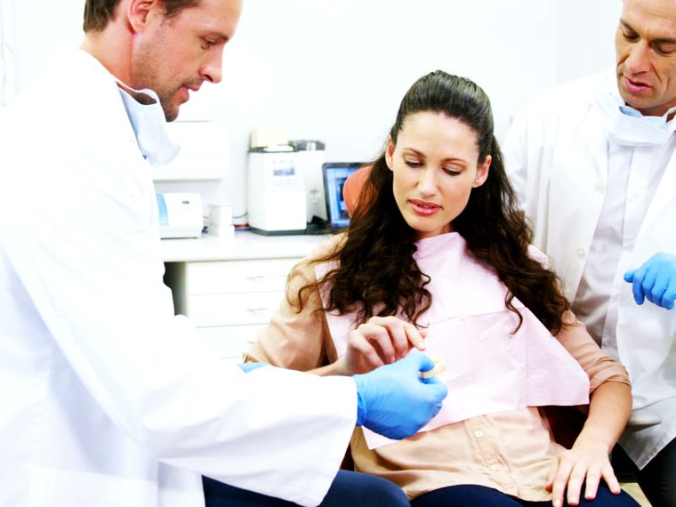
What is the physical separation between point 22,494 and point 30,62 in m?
2.43

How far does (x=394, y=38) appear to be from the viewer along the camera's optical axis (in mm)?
3558

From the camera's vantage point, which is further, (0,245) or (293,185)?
(293,185)

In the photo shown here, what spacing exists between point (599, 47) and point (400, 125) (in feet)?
6.91

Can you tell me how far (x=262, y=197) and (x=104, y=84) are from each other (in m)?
2.03

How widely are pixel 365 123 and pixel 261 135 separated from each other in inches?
19.0

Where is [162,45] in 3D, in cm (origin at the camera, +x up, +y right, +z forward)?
(29, -24, 120)

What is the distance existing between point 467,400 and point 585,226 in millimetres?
514

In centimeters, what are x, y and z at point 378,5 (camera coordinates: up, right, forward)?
(100, 16, 353)

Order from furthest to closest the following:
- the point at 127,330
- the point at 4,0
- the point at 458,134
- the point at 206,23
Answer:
the point at 4,0
the point at 458,134
the point at 206,23
the point at 127,330

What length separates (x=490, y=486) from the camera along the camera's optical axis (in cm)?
139

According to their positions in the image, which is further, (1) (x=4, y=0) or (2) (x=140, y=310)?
(1) (x=4, y=0)

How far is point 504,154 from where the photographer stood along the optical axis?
2.00m

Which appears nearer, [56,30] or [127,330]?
[127,330]

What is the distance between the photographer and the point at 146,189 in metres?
1.12

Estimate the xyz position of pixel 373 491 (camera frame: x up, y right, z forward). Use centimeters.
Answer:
(-34, 5, 125)

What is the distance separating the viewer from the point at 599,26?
136 inches

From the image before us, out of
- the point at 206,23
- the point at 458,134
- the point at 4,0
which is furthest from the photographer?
the point at 4,0

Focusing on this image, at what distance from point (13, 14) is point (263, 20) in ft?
3.04

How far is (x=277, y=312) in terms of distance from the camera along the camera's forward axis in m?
1.60

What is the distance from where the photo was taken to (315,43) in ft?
11.4

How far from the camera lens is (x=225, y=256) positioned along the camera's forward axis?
9.08ft

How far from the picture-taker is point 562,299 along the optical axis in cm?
168
